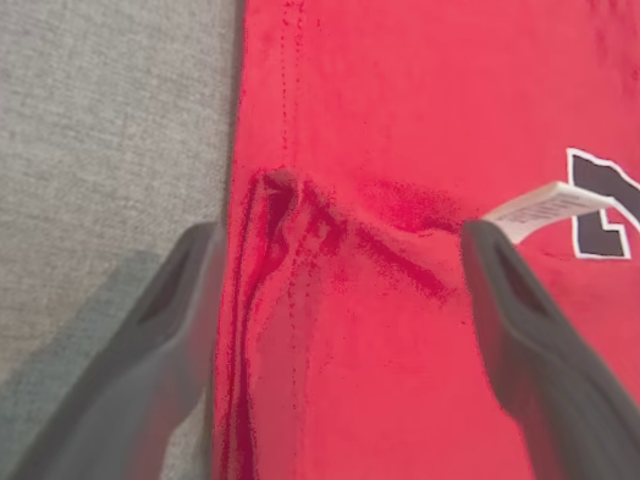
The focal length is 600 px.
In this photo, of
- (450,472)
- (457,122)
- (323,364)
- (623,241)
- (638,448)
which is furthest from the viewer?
(623,241)

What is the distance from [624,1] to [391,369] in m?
0.207

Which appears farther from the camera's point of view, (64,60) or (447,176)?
(447,176)

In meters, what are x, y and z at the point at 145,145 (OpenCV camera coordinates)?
(-0.037, -0.020, 0.130)

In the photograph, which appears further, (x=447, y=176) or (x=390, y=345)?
(x=447, y=176)

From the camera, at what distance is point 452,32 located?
192 millimetres

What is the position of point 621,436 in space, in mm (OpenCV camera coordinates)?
(32, 21, 63)

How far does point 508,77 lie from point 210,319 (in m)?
0.157

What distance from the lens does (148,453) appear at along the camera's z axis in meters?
0.078

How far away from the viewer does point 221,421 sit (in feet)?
0.431

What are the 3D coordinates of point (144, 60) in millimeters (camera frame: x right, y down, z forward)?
(-38, -39, 131)

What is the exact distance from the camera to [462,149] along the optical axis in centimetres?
18.6

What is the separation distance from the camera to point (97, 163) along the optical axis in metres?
0.124

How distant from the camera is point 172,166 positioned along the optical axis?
0.133m

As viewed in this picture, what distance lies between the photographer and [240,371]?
0.132 metres

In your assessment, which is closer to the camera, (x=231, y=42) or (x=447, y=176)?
(x=231, y=42)

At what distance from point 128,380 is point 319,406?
0.073m

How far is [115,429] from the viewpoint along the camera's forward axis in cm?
7.2

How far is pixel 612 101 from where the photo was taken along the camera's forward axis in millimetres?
246

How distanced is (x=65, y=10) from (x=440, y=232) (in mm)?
111

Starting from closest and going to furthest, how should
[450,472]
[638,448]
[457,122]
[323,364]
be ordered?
1. [638,448]
2. [323,364]
3. [450,472]
4. [457,122]

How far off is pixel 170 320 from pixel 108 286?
0.143 ft

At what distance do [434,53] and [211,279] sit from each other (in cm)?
12.3
